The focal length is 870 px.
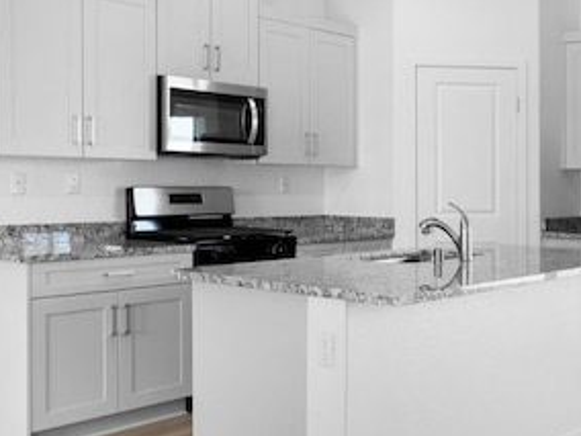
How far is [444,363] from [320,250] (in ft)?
7.16

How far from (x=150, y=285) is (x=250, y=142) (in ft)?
3.95

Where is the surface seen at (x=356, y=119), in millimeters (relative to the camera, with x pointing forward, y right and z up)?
(5695, 443, 652)

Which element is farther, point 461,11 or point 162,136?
point 461,11

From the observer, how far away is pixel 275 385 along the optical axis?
9.34 feet

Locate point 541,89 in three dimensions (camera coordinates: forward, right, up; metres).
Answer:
(5.50, 1.63, 0.84)

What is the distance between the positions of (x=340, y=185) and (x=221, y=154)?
4.14 ft

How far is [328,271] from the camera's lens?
2.95m

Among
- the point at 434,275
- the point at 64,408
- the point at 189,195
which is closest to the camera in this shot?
the point at 434,275

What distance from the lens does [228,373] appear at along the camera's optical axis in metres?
3.01

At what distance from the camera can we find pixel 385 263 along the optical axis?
3316 millimetres

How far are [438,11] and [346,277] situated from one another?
3220 mm

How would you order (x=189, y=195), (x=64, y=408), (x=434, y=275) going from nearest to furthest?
(x=434, y=275)
(x=64, y=408)
(x=189, y=195)

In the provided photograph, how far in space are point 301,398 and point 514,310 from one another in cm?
101

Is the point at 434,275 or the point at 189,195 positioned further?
the point at 189,195

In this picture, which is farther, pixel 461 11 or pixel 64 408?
pixel 461 11

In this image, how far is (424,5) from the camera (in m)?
5.48

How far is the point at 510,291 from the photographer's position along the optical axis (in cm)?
328

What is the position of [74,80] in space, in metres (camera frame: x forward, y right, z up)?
(4.20, -1.03, 0.66)

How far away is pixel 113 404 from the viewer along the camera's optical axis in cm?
402

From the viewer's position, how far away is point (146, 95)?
450 centimetres

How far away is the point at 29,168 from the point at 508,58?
303cm

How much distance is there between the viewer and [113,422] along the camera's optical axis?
13.6 feet
